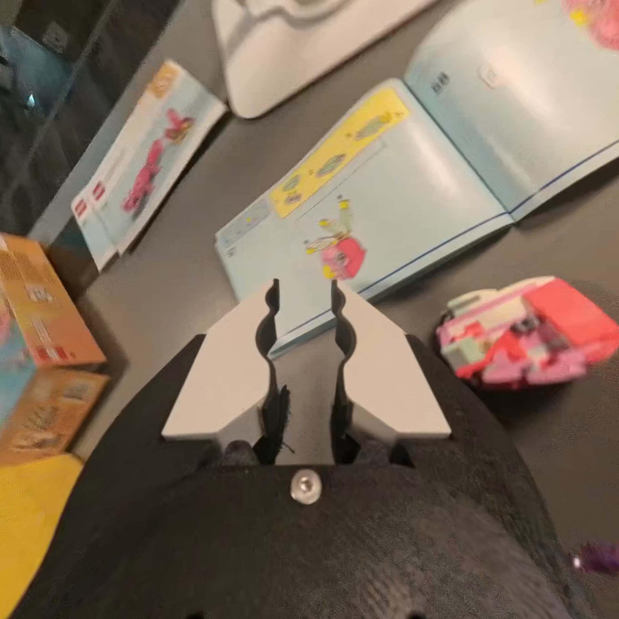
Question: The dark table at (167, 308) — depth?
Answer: Somewhere near 0.271 meters.

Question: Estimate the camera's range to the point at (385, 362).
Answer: About 0.083 meters.

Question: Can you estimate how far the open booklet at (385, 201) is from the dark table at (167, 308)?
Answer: Around 0.233 meters.

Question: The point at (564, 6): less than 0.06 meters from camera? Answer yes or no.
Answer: No.

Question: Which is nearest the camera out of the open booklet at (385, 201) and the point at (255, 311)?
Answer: It's the point at (255, 311).

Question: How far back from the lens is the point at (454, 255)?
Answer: 0.167 meters from the camera.

